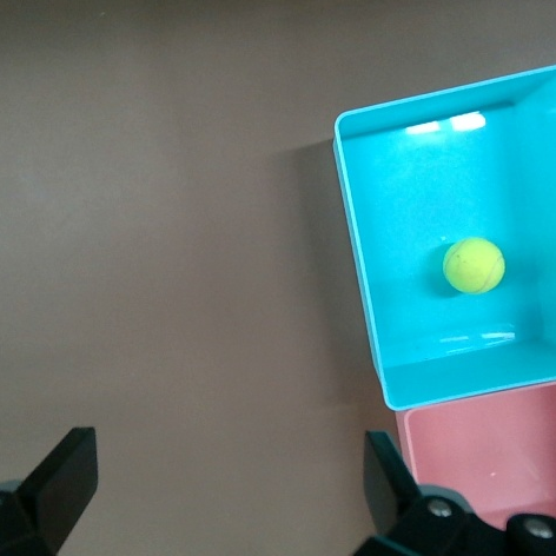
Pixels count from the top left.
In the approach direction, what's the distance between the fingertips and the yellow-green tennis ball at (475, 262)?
Something like 13.9 inches.

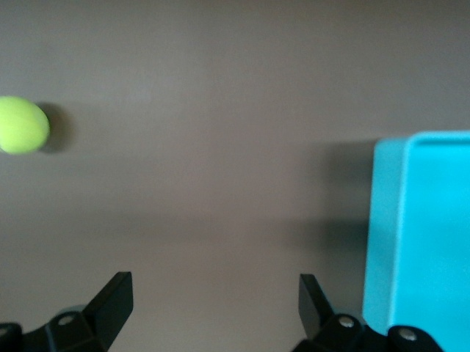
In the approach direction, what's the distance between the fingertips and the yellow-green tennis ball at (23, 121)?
Something like 6.5 inches.

